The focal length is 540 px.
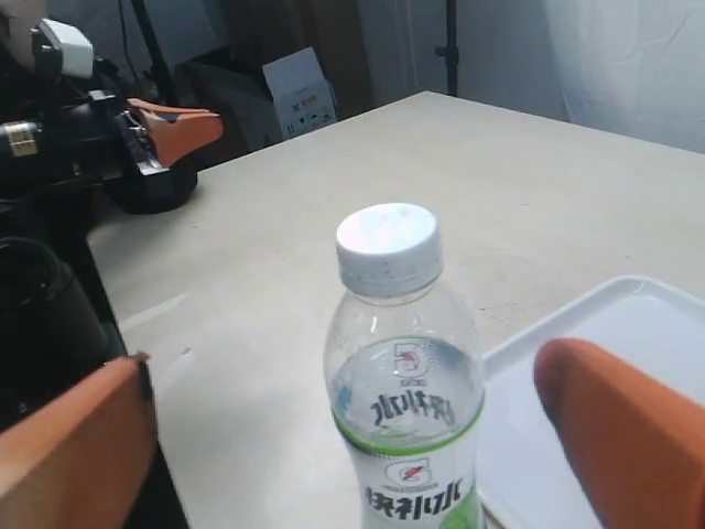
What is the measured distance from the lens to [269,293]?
60.3cm

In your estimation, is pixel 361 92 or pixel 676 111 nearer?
pixel 676 111

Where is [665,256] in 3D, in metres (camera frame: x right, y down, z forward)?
(0.305, 0.013, 0.531)

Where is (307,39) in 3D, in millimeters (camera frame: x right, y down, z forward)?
(-168, -790, 2113)

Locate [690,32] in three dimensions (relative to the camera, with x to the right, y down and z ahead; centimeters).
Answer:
(44.2, -27.5, 71.3)

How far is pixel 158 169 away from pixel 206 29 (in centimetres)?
230.6

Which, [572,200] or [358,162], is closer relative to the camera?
[572,200]

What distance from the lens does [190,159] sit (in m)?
0.849

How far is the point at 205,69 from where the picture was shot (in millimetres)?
2291

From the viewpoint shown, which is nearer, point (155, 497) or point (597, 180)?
point (155, 497)

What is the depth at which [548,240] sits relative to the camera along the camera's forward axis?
1.940 ft

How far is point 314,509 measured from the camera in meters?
0.367

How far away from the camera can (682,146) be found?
0.786 m

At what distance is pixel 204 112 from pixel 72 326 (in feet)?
0.715

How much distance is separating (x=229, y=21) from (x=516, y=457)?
2.449 meters

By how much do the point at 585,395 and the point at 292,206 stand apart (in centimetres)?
71.3

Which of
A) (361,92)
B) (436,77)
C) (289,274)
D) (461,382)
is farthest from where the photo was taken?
(361,92)

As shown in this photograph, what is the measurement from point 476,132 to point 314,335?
541mm

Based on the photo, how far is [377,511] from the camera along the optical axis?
263mm

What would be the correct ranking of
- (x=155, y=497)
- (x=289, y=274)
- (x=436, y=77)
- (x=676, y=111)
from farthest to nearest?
(x=436, y=77), (x=676, y=111), (x=289, y=274), (x=155, y=497)

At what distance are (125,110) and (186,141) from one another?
0.177 feet

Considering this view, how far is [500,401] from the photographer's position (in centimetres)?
41.4

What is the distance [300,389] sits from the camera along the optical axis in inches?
18.36
